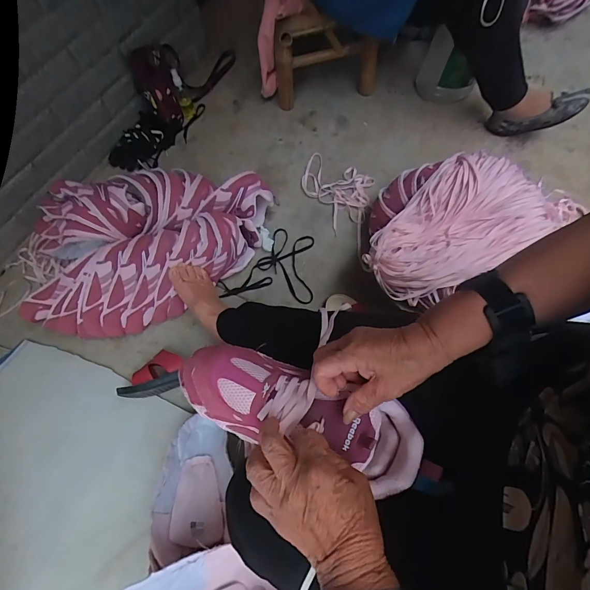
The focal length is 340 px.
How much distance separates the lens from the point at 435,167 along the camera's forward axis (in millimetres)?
743

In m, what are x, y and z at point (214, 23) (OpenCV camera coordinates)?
(-0.227, -0.761, 0.967)

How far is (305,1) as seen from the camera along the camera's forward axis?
0.713 meters

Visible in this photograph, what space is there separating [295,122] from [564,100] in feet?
2.337

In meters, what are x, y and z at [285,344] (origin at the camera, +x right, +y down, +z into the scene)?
(-0.017, 0.086, 0.597)

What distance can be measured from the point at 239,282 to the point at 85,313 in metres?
0.343

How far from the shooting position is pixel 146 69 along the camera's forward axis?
2.864 feet

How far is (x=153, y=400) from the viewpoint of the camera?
0.745 metres

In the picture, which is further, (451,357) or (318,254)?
(318,254)

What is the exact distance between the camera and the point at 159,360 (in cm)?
72.0

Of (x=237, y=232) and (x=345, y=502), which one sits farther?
(x=237, y=232)

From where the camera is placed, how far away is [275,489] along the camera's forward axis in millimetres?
279

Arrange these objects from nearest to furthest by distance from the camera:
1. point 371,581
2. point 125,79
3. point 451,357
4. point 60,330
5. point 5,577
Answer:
point 371,581 < point 451,357 < point 5,577 < point 60,330 < point 125,79

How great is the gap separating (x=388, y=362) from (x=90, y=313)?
2.204ft

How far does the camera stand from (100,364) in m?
0.769

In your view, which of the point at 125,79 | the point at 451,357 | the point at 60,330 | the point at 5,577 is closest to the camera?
the point at 451,357

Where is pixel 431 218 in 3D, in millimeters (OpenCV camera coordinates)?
(280, -156, 705)

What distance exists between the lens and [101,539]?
650mm

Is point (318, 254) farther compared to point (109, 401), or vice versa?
point (318, 254)

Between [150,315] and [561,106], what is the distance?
1161 millimetres

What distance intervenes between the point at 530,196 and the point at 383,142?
1.603 ft

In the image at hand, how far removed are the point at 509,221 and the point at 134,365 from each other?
0.835 m

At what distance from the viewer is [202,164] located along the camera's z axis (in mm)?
942
